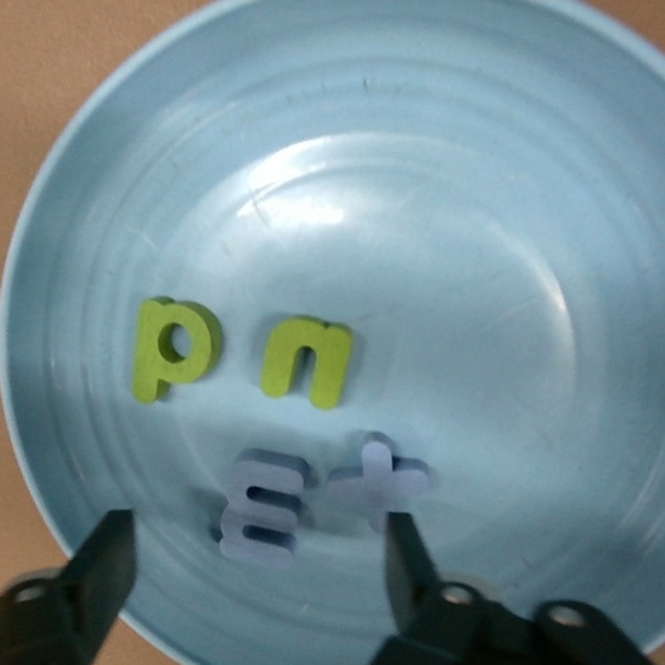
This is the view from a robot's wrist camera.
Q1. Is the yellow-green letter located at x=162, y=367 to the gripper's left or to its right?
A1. Left

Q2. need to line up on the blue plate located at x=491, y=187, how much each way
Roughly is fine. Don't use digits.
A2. Right: six centimetres, then up: eleven centimetres

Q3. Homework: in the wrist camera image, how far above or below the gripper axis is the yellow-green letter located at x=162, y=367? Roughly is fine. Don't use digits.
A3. Up: six centimetres

